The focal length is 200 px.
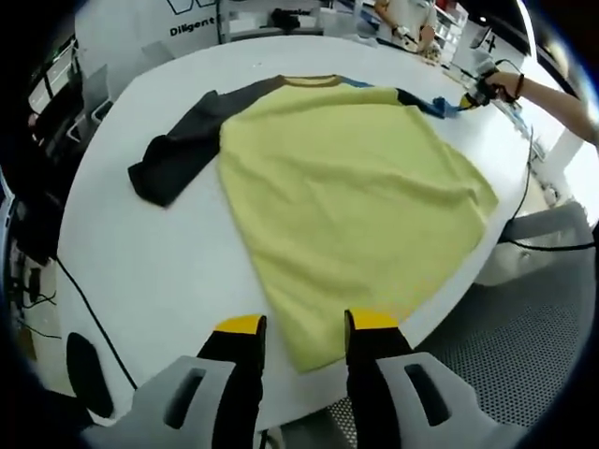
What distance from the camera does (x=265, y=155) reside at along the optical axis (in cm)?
19.6

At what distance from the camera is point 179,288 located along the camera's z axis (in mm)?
132

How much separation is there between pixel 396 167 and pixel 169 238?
248mm

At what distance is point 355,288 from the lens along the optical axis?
0.142 m

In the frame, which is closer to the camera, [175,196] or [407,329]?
[407,329]

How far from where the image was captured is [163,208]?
0.543 ft

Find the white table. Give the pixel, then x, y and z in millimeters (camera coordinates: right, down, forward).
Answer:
(150, 271), at (-138, 43, 135)

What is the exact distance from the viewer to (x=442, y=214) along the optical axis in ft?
0.597

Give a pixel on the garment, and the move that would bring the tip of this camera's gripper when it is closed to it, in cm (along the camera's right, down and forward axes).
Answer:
[346,187], offset (4.3, -8.5, 6.0)

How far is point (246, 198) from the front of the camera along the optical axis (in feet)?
0.563

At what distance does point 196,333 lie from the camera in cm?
11.8

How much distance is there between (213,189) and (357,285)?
0.514 feet

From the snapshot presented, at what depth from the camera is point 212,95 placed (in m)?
0.254

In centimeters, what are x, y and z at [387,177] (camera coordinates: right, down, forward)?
(8.9, -5.1, 19.7)

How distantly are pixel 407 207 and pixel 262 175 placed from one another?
0.484ft

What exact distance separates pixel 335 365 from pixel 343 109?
310mm

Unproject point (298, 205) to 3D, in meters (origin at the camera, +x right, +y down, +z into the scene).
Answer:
(-0.005, -0.016, 0.171)

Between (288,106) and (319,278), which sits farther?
(288,106)

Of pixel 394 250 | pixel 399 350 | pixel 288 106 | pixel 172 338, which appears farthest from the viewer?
pixel 288 106
